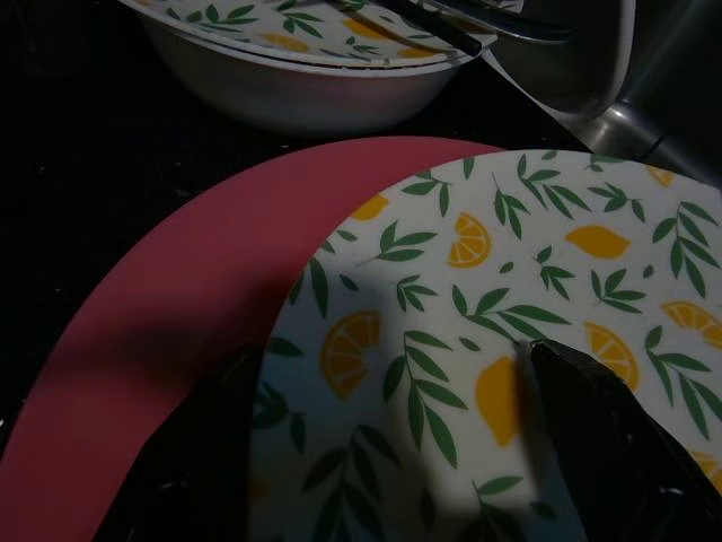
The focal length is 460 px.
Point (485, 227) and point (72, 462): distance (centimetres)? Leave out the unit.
11.3
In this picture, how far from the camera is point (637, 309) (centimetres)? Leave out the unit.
12.8
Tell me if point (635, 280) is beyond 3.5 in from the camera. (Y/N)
Y
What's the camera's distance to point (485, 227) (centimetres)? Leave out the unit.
13.3
